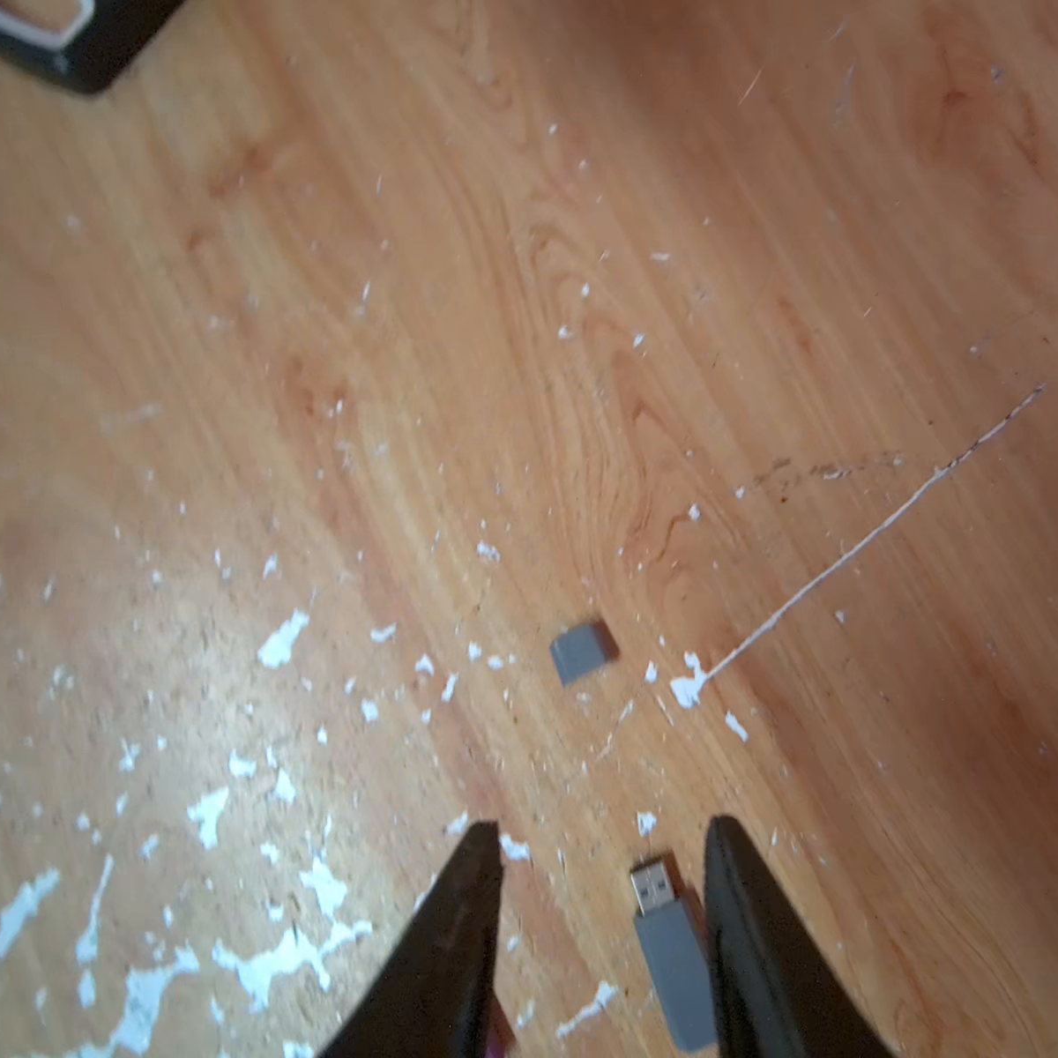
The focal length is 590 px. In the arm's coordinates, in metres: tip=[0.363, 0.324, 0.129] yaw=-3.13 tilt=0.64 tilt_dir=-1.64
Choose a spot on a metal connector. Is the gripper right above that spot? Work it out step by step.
Metal connector: pixel (651, 879)
Spot straight below the gripper: (592, 735)
Error right in the image: about 0.020 m
Error up in the image: about -0.043 m
Image right, in the arm's axes = (cos(yaw), sin(yaw)) = (cos(-3.13), sin(-3.13)) = (-1.000, -0.012)
Image up, in the arm's axes = (-sin(yaw), cos(yaw)) = (0.012, -1.000)
Move = error right * image right + error up * image up = 0.020 * (-1.000, -0.012) + (-0.043) * (0.012, -1.000) = (-0.021, 0.043) m
Target = tip + move = (0.363, 0.324) + (-0.021, 0.043) = (0.342, 0.367) m
Length of the move = sqrt((-0.021)^2 + 0.043^2) = 0.048 m
Lined up (within 0.02 m)? 0.048 >= 0.02, so no
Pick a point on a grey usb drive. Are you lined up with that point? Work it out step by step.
Grey usb drive: pixel (674, 953)
Spot straight below the gripper: (592, 735)
Error right in the image: about 0.027 m
Error up in the image: about -0.065 m
Image right, in the arm's axes = (cos(yaw), sin(yaw)) = (cos(-3.13), sin(-3.13)) = (-1.000, -0.012)
Image up, in the arm's axes = (-sin(yaw), cos(yaw)) = (0.012, -1.000)
Move = error right * image right + error up * image up = 0.027 * (-1.000, -0.012) + (-0.065) * (0.012, -1.000) = (-0.028, 0.065) m
Target = tip + move = (0.363, 0.324) + (-0.028, 0.065) = (0.335, 0.389) m
Length of the move = sqrt((-0.028)^2 + 0.065^2) = 0.071 m
Lined up (within 0.02 m)? 0.071 >= 0.02, so no
